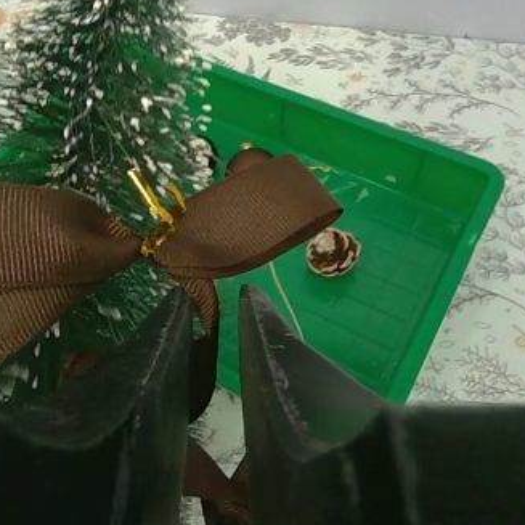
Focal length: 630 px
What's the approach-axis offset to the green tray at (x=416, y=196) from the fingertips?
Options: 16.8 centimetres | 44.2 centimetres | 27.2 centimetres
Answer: 27.2 centimetres
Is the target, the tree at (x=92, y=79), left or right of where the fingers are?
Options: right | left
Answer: left
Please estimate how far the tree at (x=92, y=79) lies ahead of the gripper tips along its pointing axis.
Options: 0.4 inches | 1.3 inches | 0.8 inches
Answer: 1.3 inches
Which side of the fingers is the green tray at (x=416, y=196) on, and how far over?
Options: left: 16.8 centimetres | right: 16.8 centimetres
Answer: right: 16.8 centimetres
